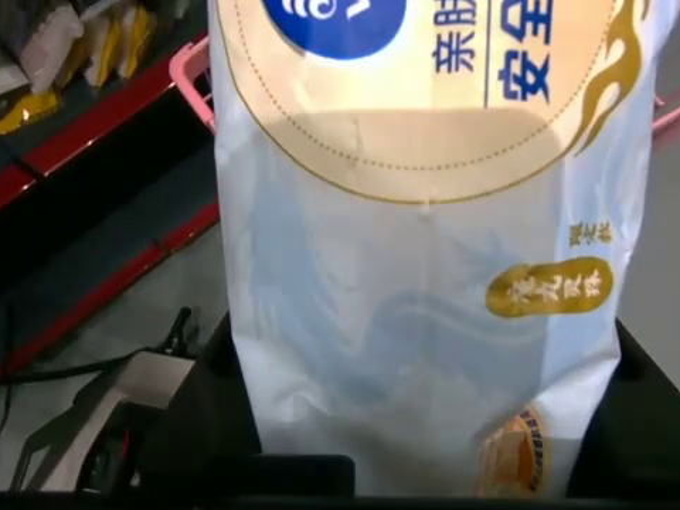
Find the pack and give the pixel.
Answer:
(429,241)

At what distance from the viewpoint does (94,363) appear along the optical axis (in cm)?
116.9

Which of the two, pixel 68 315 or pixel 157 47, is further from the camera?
pixel 68 315

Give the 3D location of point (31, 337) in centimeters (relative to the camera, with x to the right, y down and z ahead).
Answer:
(-68.9, 18.6, 107.6)

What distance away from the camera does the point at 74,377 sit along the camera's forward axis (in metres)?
1.16

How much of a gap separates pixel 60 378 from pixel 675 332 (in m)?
1.51

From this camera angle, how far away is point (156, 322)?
3.840 ft

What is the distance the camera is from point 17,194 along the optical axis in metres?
0.74

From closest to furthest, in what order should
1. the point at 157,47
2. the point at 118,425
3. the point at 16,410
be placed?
the point at 157,47 → the point at 118,425 → the point at 16,410

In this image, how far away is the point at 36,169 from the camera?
0.72 meters

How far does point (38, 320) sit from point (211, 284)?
1.231 feet

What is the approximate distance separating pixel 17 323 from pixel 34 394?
0.21 m

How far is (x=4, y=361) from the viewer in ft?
3.51

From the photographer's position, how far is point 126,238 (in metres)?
1.08

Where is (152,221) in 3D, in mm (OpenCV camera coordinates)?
(-425, -75, 1076)

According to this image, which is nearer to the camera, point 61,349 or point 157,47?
point 157,47

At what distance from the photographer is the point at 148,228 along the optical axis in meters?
1.08

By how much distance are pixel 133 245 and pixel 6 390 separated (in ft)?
1.62
